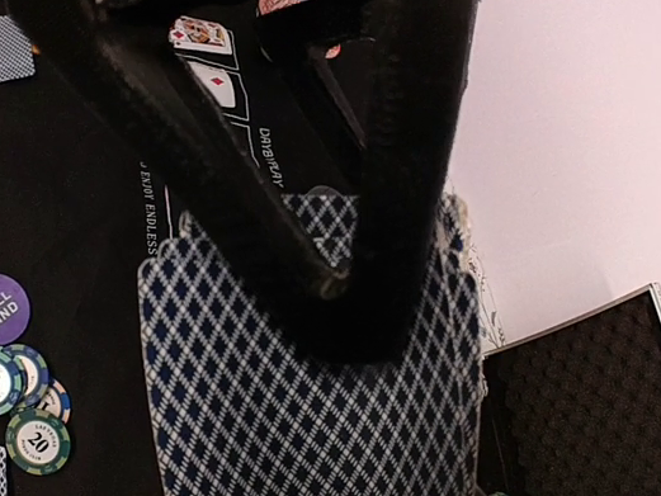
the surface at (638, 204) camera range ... 42.3 cm.
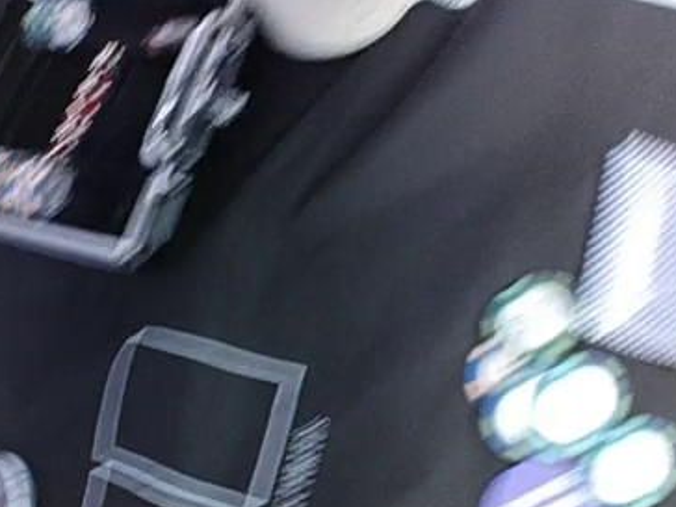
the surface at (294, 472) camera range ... 28.9 cm.
